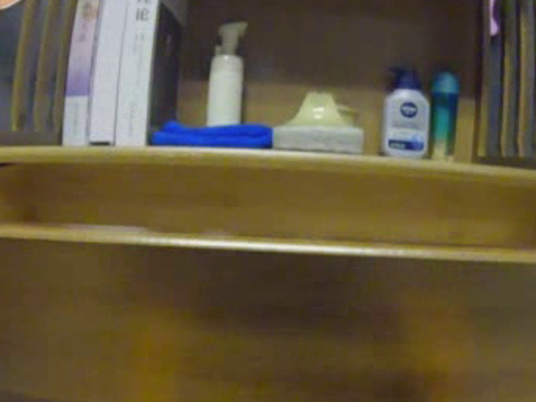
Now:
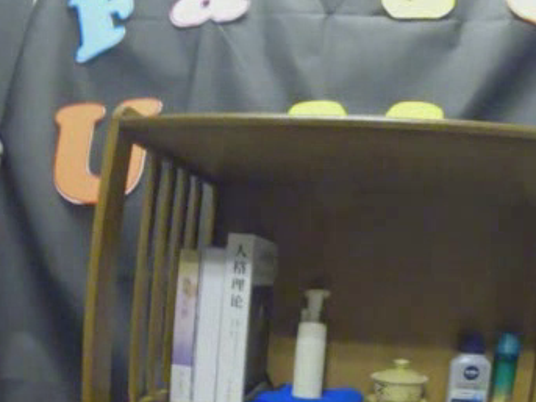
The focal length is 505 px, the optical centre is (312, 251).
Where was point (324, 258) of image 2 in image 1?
[239, 9]
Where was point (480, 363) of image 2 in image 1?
[418, 100]
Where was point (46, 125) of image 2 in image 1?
out of view
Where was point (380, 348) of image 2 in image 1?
[301, 93]
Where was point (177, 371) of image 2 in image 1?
[71, 104]
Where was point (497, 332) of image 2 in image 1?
[434, 72]
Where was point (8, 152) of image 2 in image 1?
out of view
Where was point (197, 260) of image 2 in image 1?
out of view
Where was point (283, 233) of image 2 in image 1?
out of view
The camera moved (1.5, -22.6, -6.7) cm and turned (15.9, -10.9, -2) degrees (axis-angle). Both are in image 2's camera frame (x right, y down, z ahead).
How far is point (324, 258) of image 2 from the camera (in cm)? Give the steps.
Match in image 1: (239, 9)
Lens distortion: too large to triangulate
Depth ≈ 78.3 cm
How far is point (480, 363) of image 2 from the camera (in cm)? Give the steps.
Match in image 1: (418, 100)
Lens distortion: too large to triangulate
Depth ≈ 69.0 cm
